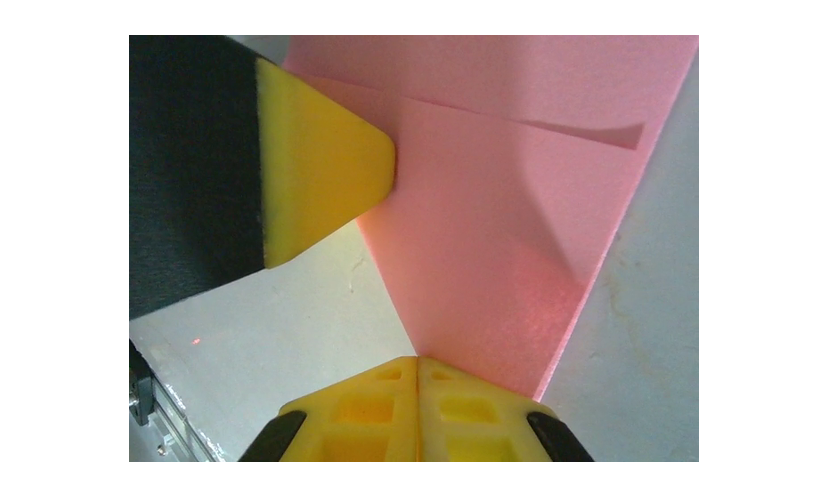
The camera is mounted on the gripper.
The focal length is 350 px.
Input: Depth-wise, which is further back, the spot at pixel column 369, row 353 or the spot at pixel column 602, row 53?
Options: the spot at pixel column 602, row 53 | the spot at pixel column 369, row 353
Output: the spot at pixel column 369, row 353
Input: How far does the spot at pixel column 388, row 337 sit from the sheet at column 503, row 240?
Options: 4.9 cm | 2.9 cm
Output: 4.9 cm
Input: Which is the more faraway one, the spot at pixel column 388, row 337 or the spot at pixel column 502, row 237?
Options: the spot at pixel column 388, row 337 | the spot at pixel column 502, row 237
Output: the spot at pixel column 388, row 337
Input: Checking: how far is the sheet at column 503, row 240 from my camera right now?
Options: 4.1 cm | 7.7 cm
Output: 7.7 cm
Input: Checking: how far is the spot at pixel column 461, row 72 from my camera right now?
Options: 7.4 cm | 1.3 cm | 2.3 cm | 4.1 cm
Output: 7.4 cm
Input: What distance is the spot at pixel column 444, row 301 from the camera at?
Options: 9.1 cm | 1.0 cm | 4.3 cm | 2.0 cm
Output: 9.1 cm
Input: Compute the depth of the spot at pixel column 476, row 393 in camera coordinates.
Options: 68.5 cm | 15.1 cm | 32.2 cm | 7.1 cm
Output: 7.1 cm
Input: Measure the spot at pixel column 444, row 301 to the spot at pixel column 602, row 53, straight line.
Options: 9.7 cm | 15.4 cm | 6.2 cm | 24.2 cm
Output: 6.2 cm
